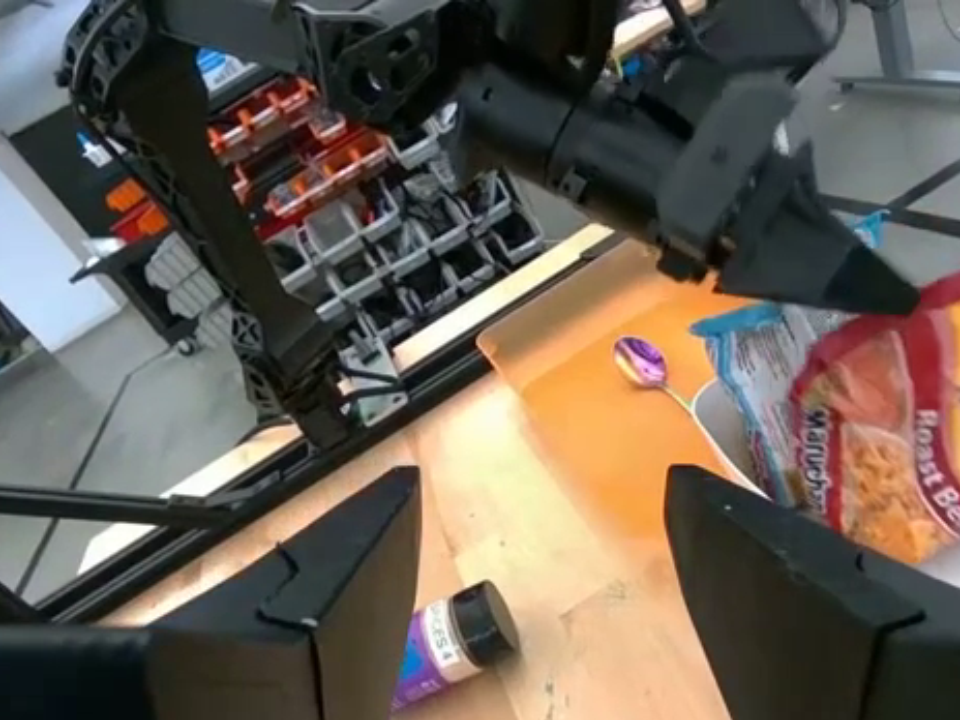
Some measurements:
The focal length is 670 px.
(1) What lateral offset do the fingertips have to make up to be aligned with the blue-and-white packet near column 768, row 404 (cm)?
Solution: right: 13.5 cm
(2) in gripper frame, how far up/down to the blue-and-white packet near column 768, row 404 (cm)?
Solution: down: 7.4 cm
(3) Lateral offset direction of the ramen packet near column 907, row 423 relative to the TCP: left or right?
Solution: right
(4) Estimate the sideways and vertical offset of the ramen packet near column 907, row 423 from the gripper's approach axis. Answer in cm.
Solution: right: 17.1 cm and down: 6.1 cm
